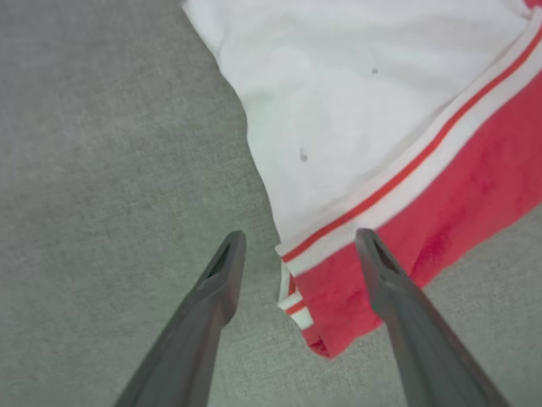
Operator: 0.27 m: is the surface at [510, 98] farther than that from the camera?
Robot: no
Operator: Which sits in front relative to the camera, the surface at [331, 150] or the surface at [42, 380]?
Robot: surface at [331, 150]
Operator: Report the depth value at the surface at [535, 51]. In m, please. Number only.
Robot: 0.107
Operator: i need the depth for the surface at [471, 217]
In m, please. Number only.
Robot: 0.121
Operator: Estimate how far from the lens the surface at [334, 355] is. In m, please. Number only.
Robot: 0.133
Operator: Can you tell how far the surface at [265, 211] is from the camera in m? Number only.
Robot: 0.128
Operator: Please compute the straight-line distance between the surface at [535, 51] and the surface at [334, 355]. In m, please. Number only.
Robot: 0.174
